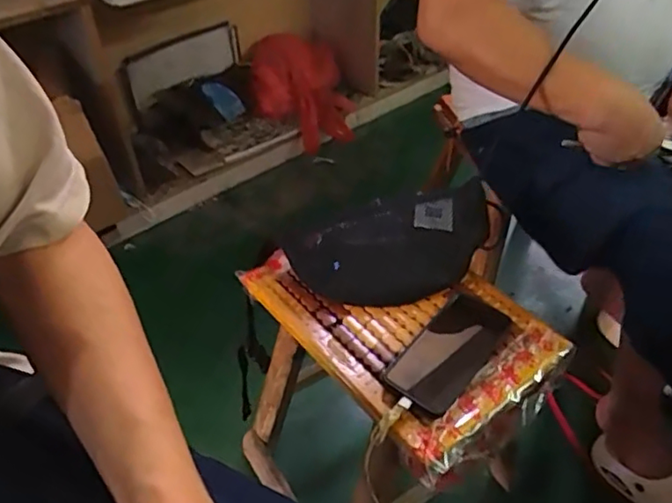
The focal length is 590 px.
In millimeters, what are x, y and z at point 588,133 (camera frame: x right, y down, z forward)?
(309, -145, 719)

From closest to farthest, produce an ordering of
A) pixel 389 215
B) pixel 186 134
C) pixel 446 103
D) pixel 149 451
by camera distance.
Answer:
pixel 149 451, pixel 389 215, pixel 446 103, pixel 186 134

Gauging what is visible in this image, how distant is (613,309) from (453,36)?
2.598 feet

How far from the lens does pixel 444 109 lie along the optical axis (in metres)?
1.15

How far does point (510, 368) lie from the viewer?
26.14 inches

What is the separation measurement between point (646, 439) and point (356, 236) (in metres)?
0.65

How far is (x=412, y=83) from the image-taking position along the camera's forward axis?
192.1cm

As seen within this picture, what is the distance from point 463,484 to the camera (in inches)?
40.51

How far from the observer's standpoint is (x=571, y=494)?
1013 millimetres

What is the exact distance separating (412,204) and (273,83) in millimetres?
1010

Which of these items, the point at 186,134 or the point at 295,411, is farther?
the point at 186,134

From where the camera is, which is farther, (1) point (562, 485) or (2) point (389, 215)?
(1) point (562, 485)

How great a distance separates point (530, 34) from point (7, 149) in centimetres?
54.7

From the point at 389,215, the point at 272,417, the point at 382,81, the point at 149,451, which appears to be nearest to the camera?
the point at 149,451

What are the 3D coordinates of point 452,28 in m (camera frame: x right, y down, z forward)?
(0.136, -0.260, 0.685)

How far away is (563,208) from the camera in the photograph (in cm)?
87.2

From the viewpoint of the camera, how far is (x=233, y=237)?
5.172ft

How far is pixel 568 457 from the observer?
1.06 meters

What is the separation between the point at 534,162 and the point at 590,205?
10.3 cm

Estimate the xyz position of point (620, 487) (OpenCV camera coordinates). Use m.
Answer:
(0.482, 0.400, 0.996)

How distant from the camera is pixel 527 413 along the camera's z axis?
2.369 ft

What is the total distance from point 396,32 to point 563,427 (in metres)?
1.41

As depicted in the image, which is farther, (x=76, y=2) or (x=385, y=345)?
(x=76, y=2)
